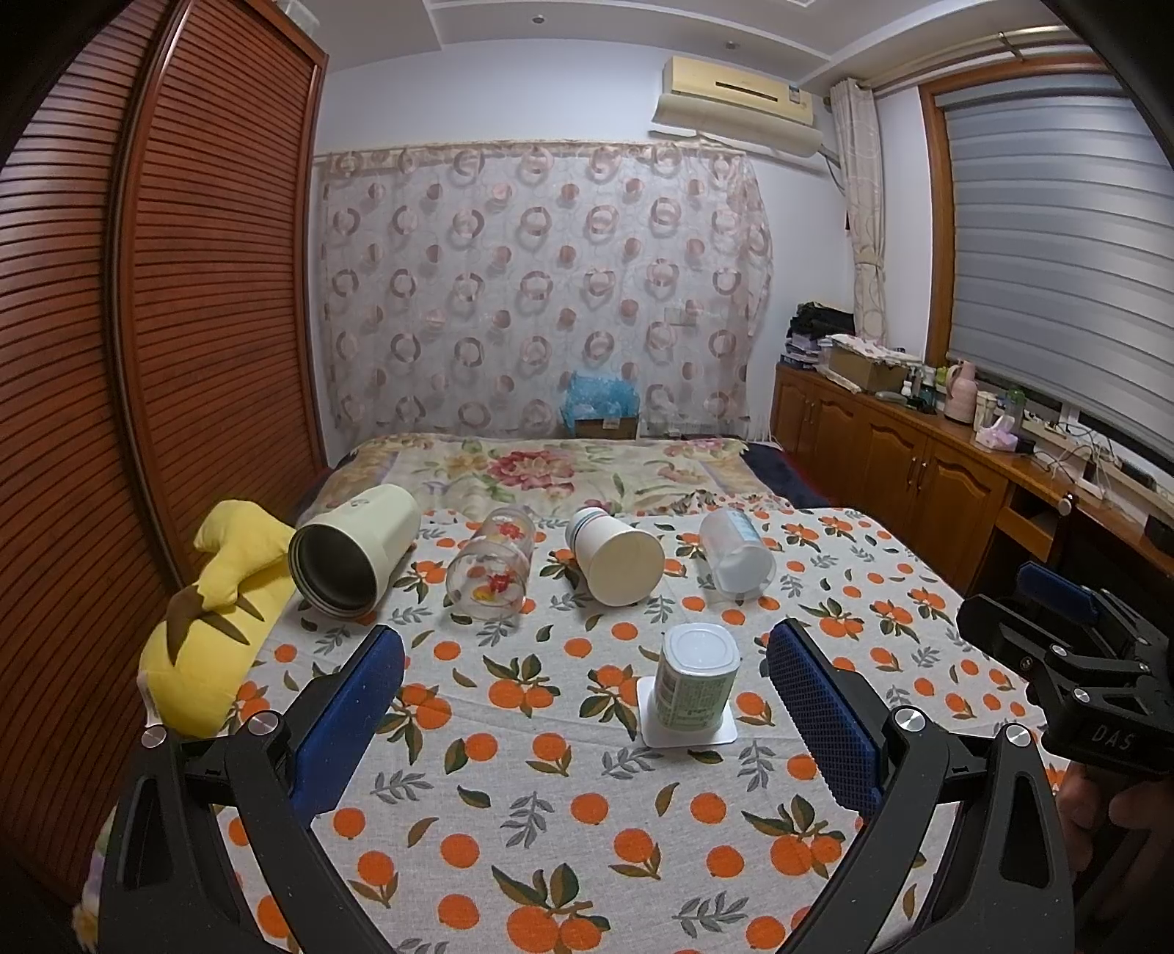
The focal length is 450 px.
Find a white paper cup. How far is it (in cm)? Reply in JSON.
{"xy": [616, 556], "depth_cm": 36.1}
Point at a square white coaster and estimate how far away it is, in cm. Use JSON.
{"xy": [686, 734], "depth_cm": 25.6}
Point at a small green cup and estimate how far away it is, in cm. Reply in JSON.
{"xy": [699, 676], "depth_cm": 23.1}
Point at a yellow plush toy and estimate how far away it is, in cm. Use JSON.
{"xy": [213, 632], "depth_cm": 38.6}
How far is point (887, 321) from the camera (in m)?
1.813
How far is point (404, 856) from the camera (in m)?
0.169
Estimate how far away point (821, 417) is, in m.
1.925
